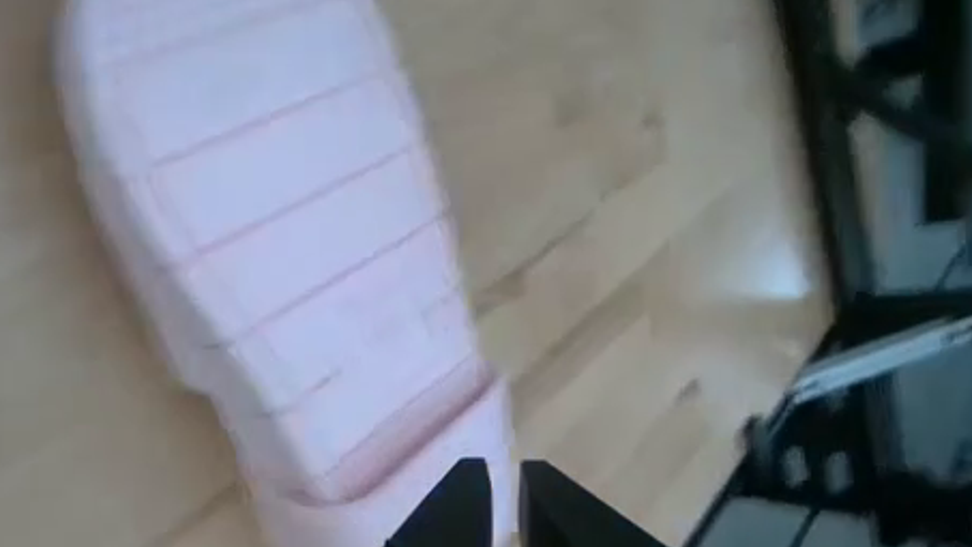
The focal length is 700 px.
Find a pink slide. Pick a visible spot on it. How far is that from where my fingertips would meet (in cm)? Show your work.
Where the fingertips would meet: pixel (512, 497), depth ≈ 11.0 cm
Pink slide: pixel (243, 119), depth ≈ 18.8 cm
Ahead = object depth − fingertip depth = 18.8 − 11.0 = 7.8 cm
Right of the fingertips ≈ -6.6 cm
Down from the fingertips ≈ -8.9 cm
Straight-line distance = √(ahead² + right² + down²) = √(7.8² + (-6.6)² + (-8.9)²) = 13.6 cm
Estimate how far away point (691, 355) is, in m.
0.464
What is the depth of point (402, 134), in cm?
22.1
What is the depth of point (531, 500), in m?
0.093
